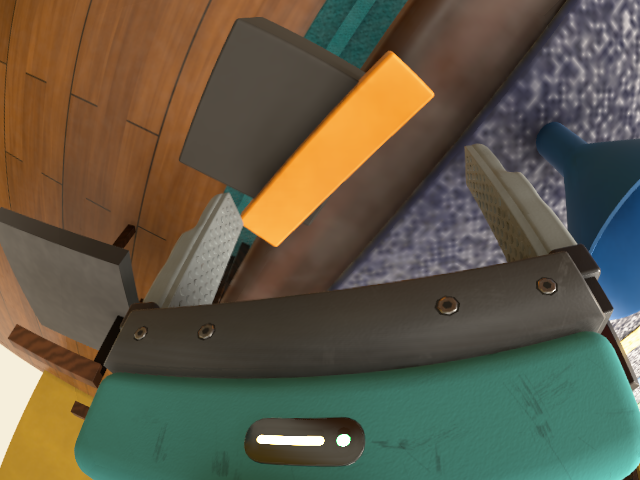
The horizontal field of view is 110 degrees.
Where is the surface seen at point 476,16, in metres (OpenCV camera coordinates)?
(0.095, -0.136, 0.155)

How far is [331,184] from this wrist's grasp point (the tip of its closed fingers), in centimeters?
2.7

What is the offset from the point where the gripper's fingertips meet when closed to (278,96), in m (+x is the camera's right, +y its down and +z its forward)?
(-0.033, -0.046, 0.003)

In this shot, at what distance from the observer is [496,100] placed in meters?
0.178

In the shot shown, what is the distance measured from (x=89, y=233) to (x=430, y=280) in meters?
1.656

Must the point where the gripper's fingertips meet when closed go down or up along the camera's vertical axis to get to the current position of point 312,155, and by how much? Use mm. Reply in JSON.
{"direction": "up", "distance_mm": 18}

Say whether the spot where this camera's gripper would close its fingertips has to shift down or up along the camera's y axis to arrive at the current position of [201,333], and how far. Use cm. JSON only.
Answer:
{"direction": "down", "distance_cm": 4.5}

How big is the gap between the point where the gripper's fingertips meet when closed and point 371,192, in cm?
9.5

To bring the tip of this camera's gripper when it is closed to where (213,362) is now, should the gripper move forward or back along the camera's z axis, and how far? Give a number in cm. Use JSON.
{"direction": "back", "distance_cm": 8.9}

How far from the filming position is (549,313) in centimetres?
4.9

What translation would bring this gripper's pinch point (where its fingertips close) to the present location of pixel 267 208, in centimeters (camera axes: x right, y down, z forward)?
(-4.2, 0.7, 3.9)

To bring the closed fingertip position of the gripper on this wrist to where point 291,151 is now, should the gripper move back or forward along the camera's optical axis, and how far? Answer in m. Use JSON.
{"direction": "forward", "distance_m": 0.022}

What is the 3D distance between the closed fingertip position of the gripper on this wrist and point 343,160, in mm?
23

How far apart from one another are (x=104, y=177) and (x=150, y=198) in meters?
0.224

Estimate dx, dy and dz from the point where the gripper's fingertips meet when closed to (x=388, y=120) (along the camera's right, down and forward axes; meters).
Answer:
(0.021, -0.033, 0.001)

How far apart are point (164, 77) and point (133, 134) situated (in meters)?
0.249

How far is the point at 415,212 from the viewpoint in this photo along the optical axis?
0.234 metres

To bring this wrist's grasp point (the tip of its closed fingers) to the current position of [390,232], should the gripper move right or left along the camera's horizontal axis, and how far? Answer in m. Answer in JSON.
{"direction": "right", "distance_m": 0.041}

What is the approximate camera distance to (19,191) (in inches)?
46.04

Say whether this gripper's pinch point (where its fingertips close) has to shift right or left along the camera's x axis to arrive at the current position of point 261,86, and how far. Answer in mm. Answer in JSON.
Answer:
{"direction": "left", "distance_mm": 41}
